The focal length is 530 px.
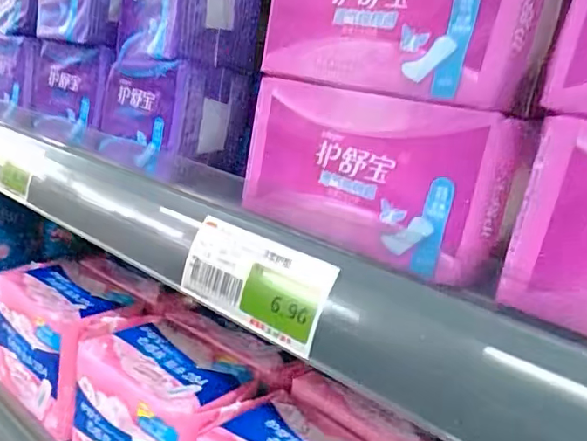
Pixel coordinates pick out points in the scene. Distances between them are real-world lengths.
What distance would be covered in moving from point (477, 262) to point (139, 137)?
200 millimetres

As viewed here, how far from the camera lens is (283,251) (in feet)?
0.77

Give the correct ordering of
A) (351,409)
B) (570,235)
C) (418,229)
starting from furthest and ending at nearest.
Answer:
(351,409), (418,229), (570,235)

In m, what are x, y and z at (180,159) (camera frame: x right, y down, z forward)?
(-0.062, -0.033, 0.286)

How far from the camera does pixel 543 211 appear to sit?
182mm

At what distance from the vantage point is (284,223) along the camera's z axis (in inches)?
9.87

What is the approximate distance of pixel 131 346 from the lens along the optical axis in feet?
1.28

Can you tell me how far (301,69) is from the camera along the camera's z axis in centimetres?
23.5

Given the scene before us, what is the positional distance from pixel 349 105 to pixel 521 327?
106 millimetres

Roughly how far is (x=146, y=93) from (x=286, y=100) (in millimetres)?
99

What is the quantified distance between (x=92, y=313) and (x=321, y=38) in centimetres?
31.2

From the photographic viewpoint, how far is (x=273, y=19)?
9.40 inches

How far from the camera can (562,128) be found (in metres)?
0.17

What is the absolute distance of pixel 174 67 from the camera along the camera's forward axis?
27.9 centimetres

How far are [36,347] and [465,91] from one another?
0.39m

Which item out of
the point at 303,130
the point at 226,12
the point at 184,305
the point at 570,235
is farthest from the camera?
the point at 184,305

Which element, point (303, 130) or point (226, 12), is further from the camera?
point (226, 12)

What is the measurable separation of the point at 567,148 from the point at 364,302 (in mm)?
92

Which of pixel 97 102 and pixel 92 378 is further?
pixel 92 378

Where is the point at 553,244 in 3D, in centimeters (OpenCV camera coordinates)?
(8.5, 0.8, 18.0)

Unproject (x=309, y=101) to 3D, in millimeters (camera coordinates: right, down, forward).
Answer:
(7, -52, 235)

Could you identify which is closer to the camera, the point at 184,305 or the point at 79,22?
the point at 79,22

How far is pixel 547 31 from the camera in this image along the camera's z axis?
0.18 m
